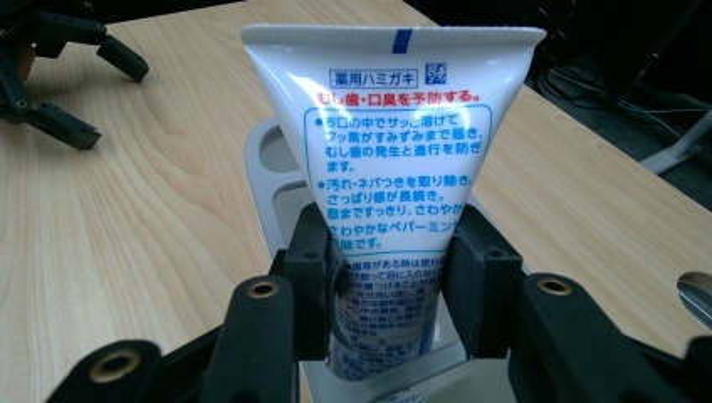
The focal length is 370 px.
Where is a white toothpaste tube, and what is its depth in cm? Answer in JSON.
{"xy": [392, 96], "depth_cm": 7.7}
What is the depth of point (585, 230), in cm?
27.9
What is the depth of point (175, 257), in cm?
23.7
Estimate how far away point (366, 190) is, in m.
0.081
